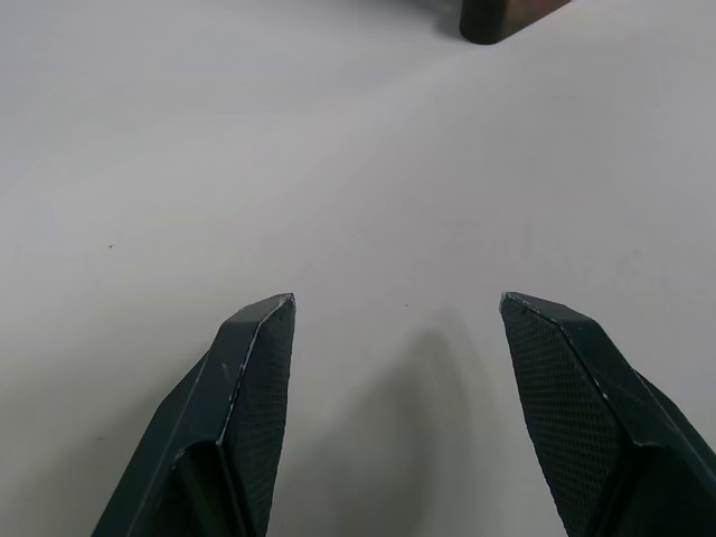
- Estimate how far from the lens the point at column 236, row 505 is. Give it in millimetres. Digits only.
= 62
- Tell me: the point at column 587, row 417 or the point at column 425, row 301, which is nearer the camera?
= point at column 587, row 417
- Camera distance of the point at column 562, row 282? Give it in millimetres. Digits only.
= 124
